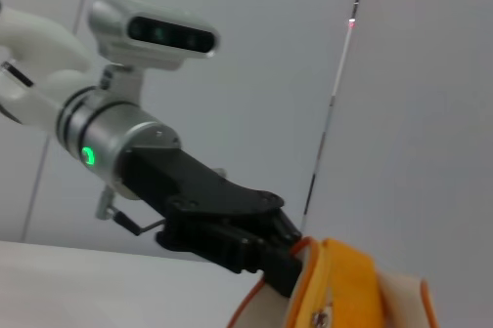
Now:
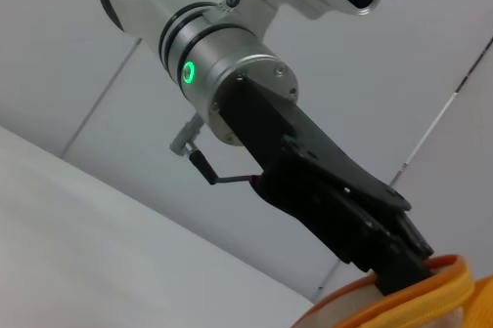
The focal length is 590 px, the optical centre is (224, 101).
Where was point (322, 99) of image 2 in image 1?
[236, 99]
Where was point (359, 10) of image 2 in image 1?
[206, 53]
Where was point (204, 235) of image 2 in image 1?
[178, 257]
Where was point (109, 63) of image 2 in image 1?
[33, 140]
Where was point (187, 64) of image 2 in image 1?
[84, 149]
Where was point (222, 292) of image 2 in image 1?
[207, 303]
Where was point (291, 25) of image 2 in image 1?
hidden
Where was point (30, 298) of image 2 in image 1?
out of view
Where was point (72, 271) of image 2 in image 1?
out of view
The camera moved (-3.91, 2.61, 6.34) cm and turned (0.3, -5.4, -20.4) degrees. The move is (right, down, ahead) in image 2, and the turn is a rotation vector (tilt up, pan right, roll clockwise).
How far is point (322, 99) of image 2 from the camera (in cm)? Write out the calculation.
Same point in image 1: (236, 99)
Lens distortion: small
Corrected for the turn = (236, 99) rotated by (-0.3, 5.4, 20.4) degrees = (290, 116)
Shift in x = 290 - 322 = -32 px
Pixels from centre = 290 - 224 = 66 px
Depth = (focal length * move right - pixels from centre * move ahead) / shift = (590 * (-3.91) - 66 * 6.34) / (-32) = (-2306.9 - 418.44) / (-32) = -2725.34 / (-32) = 85.2 cm
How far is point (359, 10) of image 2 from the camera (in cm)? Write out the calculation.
Same point in image 1: (206, 53)
Lens distortion: small
Corrected for the turn = (206, 53) rotated by (-0.3, 5.4, 20.4) degrees = (278, 62)
Shift in x = 278 - 359 = -81 px
Pixels from centre = 278 - 224 = 54 px
Depth = (focal length * move right - pixels from centre * move ahead) / shift = (590 * (-3.91) - 54 * 6.34) / (-81) = (-2306.9 - 342.36) / (-81) = -2649.26 / (-81) = 32.7 cm
